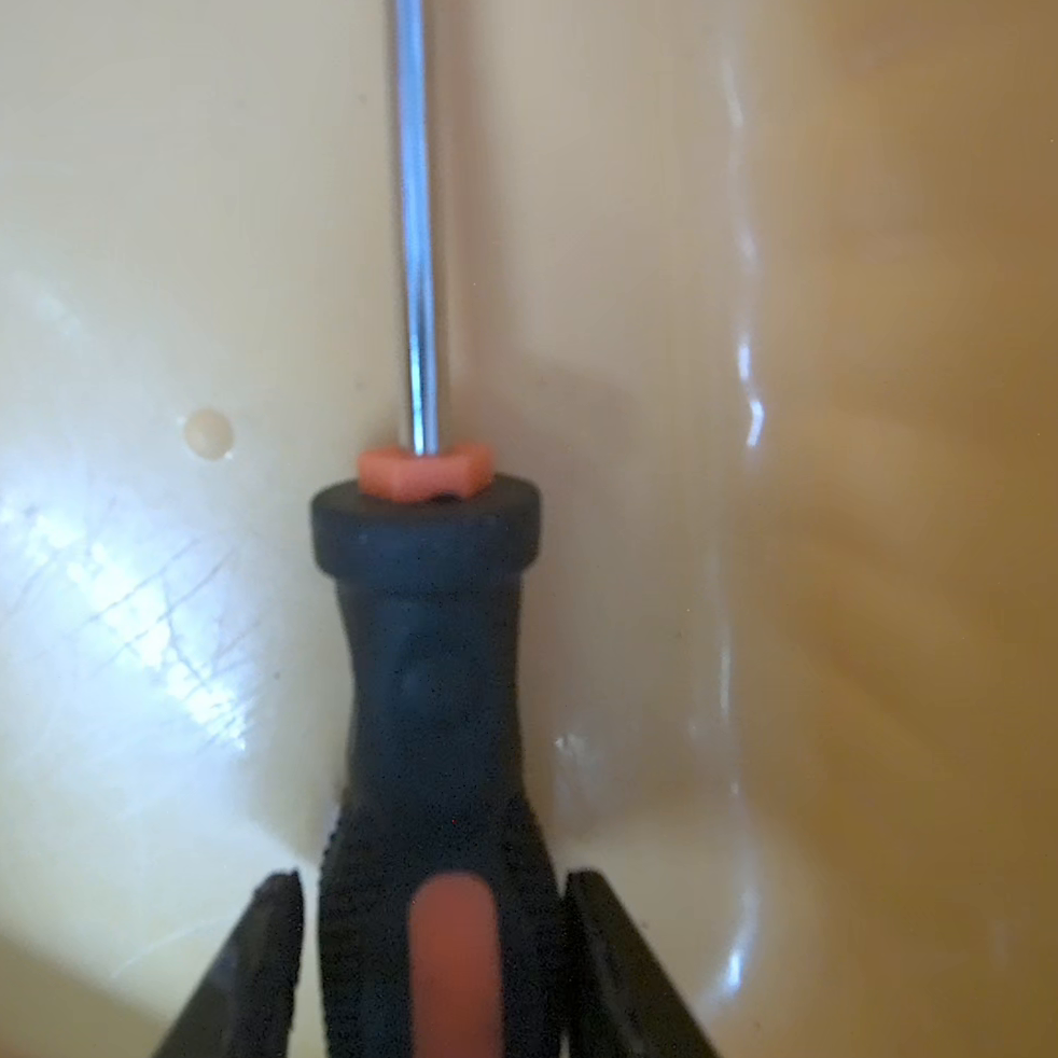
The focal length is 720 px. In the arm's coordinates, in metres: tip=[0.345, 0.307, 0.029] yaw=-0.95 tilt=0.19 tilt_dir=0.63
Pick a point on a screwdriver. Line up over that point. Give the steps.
Screwdriver: at (442, 922)
Where the gripper would land: (427, 902)
Error right in the image ≈ 0.001 m
Error up in the image ≈ 0.008 m (measured in the arm's xy plane; from this camera angle, the point appears below the landing spot)
Image right, in the arm's axes = (cos(yaw), sin(yaw)) = (cos(-0.95), sin(-0.95)) = (0.582, -0.813)
Image up, in the arm's axes = (-sin(yaw), cos(yaw)) = (0.813, 0.582)
Move = error right * image right + error up * image up = 0.001 * (0.582, -0.813) + 0.008 * (0.813, 0.582) = (0.007, 0.004) m
Target = tip + move = (0.345, 0.307) + (0.007, 0.004) = (0.352, 0.311) m
Length of the move = sqrt(0.007^2 + 0.004^2) = 0.008 m
Lined up before the move (within 0.02 m)? 0.008 < 0.02, so yes
